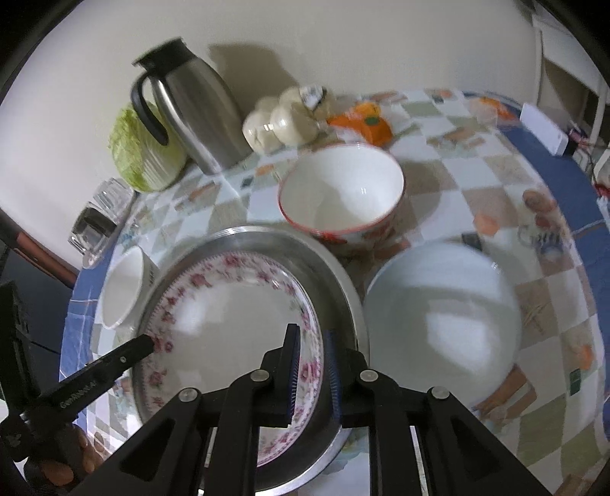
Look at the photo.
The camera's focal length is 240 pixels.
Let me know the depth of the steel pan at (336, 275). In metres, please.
0.154 metres

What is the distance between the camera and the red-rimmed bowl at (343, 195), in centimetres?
25.5 centimetres

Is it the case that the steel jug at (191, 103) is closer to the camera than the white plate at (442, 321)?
No

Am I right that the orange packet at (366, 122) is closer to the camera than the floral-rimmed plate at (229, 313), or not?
No

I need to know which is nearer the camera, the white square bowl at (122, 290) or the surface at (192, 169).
The white square bowl at (122, 290)

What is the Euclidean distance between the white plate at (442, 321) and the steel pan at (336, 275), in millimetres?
97 millimetres

